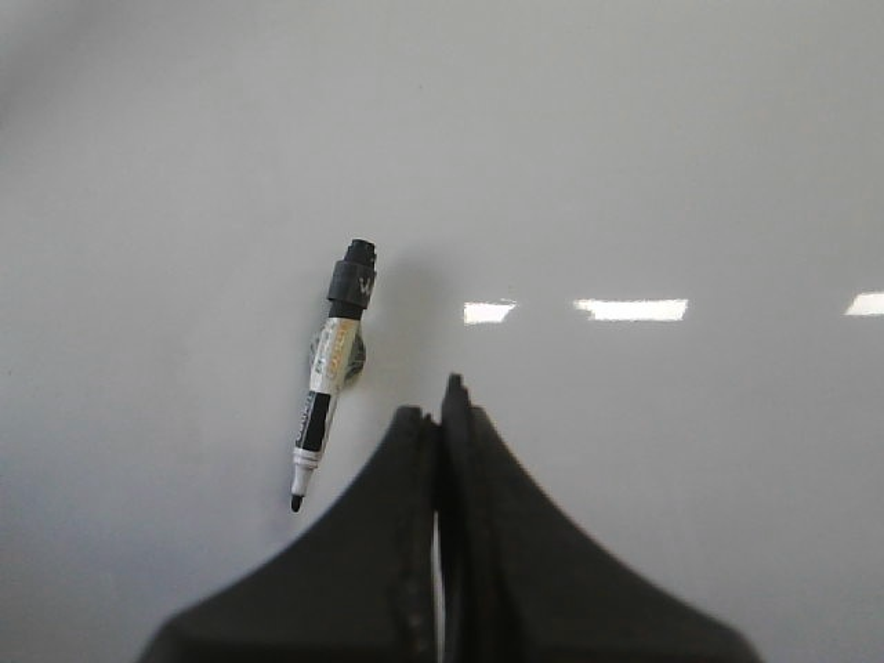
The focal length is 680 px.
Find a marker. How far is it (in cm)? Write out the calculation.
Location: (351, 286)
Edge pixels: (292, 509), (363, 240)
Size in the image = sqrt((363 - 292)**2 + (509 - 240)**2) = 278 px
Real size ~ 14.2 cm
Distance from the camera = focal length * real size / size in the image = 680 * 14.2 / 278 = 34.7 cm
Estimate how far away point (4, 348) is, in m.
0.359
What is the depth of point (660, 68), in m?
0.390
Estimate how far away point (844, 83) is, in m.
0.392
